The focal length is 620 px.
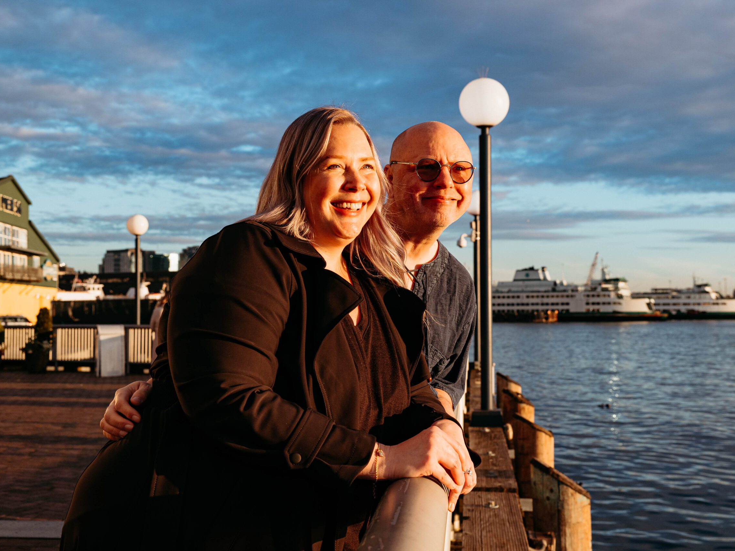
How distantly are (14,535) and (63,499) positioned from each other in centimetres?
130

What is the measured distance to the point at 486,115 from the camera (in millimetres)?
6557

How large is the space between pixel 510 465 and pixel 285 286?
4136mm

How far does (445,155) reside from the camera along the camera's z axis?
2.98 m

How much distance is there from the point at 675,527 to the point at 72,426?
9.89 meters

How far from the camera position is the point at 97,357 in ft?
52.4

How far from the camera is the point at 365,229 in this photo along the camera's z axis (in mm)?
2144

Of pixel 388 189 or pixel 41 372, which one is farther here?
pixel 41 372

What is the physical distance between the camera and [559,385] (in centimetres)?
2924

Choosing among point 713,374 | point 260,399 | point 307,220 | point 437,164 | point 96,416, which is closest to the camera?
point 260,399

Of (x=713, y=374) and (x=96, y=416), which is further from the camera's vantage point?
(x=713, y=374)

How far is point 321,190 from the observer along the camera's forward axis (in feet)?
6.03

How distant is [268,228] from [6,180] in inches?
1826

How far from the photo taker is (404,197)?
3.01m

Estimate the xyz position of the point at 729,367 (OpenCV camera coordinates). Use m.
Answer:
(24.03, 6.10, 40.65)

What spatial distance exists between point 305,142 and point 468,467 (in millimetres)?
1025

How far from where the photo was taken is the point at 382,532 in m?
1.14

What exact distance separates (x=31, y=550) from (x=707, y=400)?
26841 mm

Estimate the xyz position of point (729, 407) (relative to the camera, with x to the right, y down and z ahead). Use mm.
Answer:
(14016, 5121, 23709)

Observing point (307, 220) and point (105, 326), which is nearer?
point (307, 220)

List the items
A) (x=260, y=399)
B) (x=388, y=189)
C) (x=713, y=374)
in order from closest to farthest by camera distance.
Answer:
(x=260, y=399)
(x=388, y=189)
(x=713, y=374)

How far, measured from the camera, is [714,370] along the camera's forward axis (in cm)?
3843

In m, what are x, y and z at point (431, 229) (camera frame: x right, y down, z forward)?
(0.31, -0.22, 2.97)
